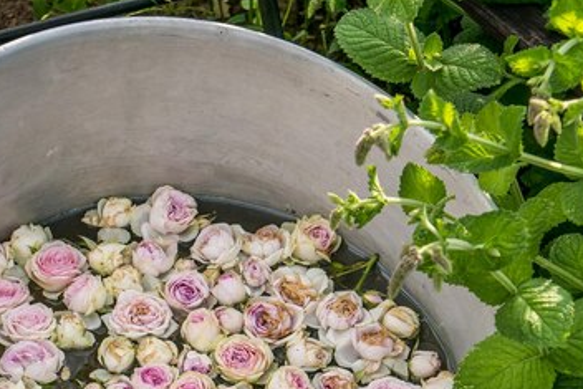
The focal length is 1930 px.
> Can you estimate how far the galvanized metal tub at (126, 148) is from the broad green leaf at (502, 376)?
40 cm
